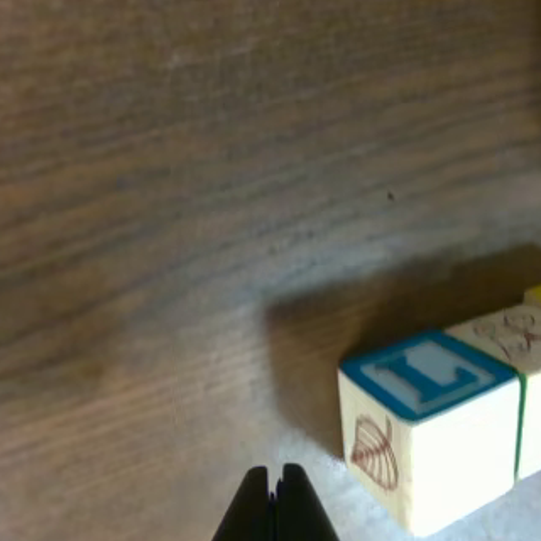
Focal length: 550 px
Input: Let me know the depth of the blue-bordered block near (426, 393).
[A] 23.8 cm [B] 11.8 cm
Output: B
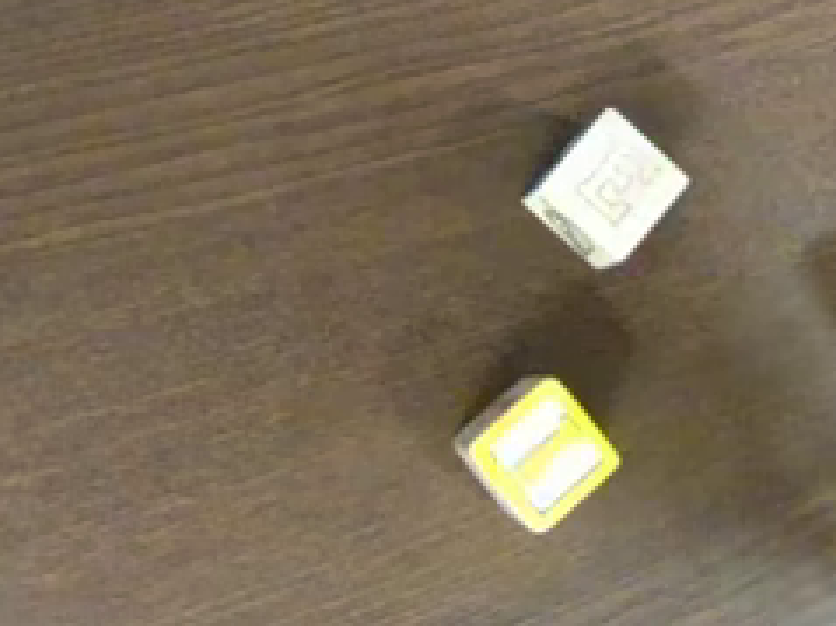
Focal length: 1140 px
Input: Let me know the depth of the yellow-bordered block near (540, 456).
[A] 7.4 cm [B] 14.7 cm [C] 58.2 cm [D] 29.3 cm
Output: D
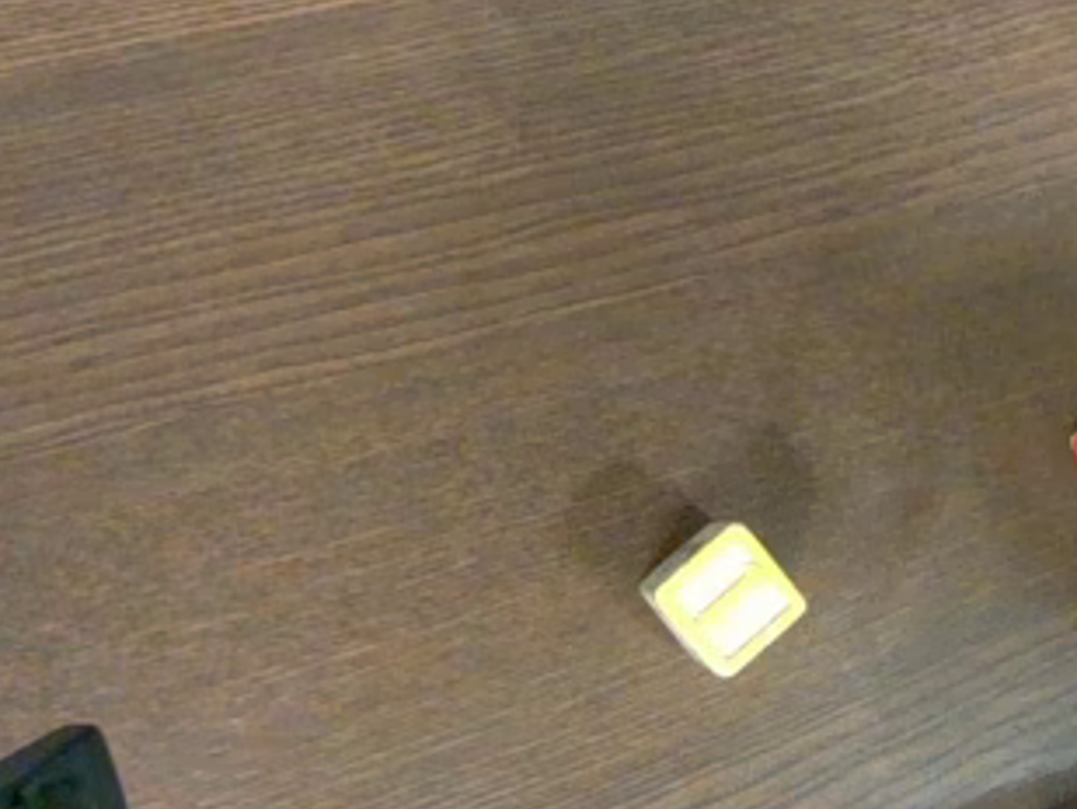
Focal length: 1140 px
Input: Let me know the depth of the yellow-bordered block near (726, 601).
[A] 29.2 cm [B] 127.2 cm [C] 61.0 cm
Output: A
